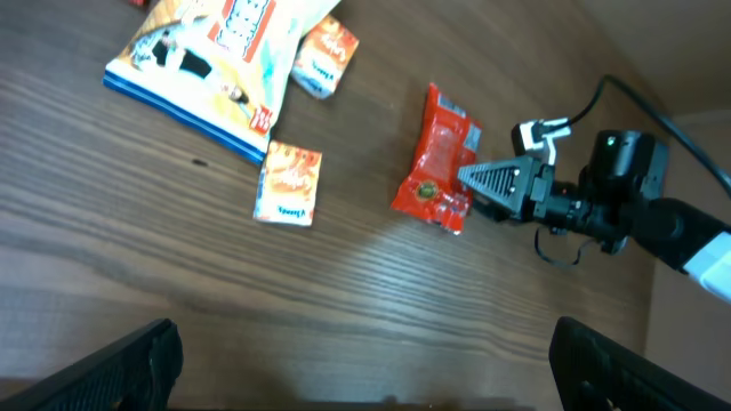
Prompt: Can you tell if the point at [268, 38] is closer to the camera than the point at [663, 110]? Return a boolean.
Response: true

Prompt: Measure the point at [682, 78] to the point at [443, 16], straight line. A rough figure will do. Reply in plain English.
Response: The point at [682, 78] and the point at [443, 16] are 668 mm apart.

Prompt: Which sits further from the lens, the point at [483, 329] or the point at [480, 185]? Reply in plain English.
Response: As for the point at [480, 185] and the point at [483, 329], the farther away is the point at [483, 329].

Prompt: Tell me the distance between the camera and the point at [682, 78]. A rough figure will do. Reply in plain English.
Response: Looking through the camera, the point at [682, 78] is about 806 mm away.

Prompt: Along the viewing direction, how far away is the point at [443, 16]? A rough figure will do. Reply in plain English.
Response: The range from the camera to the point at [443, 16] is 496 mm.

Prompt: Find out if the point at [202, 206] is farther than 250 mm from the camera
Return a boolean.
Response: true

